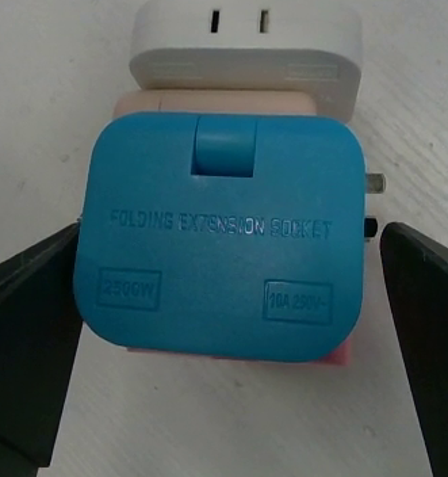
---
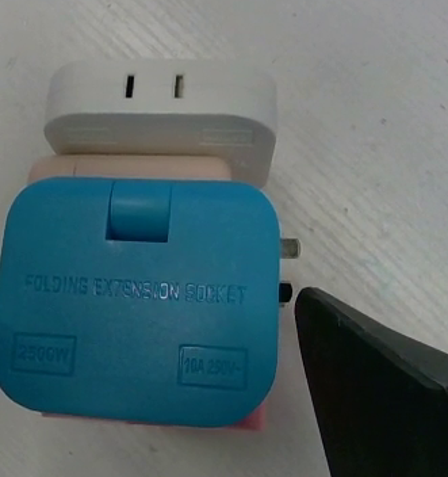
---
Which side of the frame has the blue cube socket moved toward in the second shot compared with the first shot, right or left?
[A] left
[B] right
[A]

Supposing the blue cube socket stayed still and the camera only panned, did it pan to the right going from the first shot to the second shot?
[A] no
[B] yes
[B]

